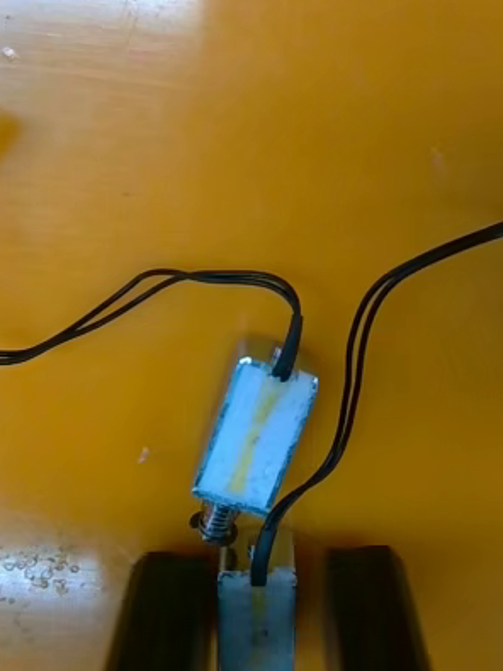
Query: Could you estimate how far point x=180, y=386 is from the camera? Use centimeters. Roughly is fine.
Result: Approximately 10cm
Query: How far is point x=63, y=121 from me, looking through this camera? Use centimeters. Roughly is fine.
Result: Approximately 8cm
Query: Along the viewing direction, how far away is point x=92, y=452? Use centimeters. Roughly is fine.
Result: Approximately 10cm
